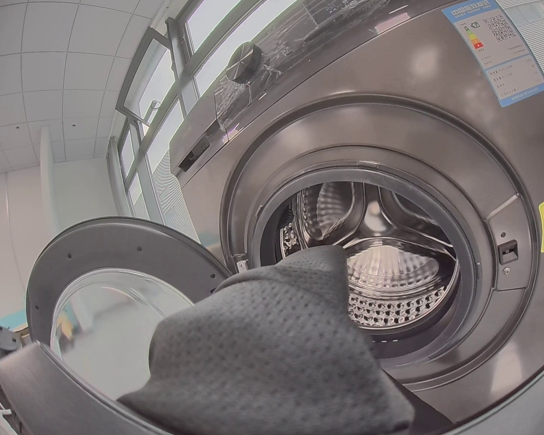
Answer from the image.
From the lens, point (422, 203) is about 6 inches away.
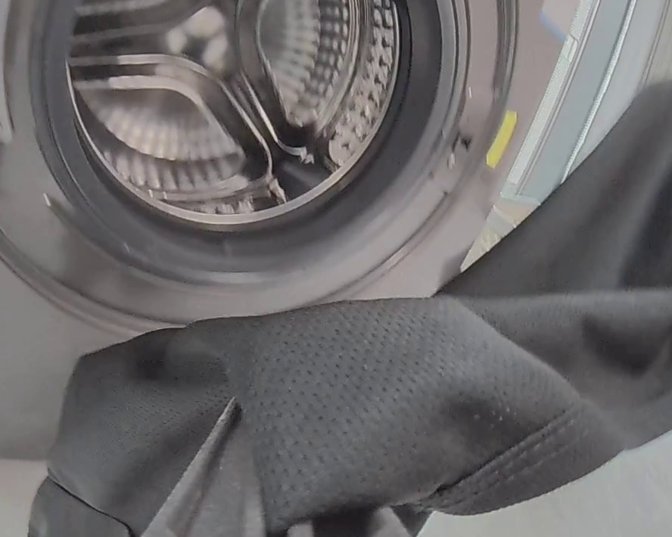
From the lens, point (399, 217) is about 15 inches away.
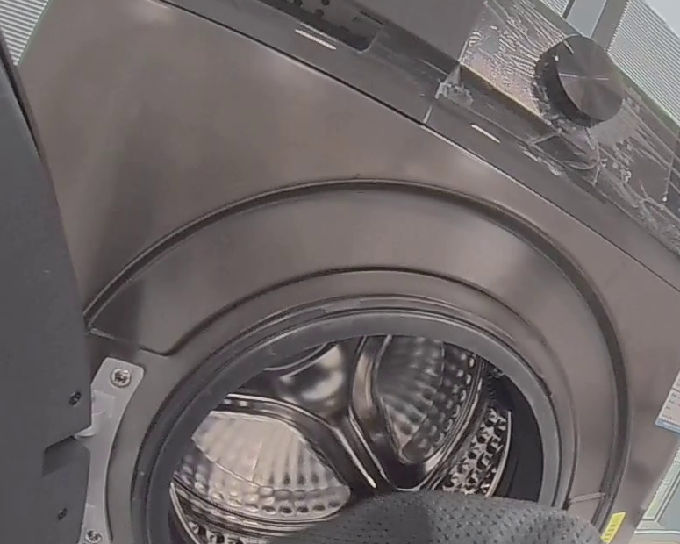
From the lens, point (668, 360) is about 13 inches away.
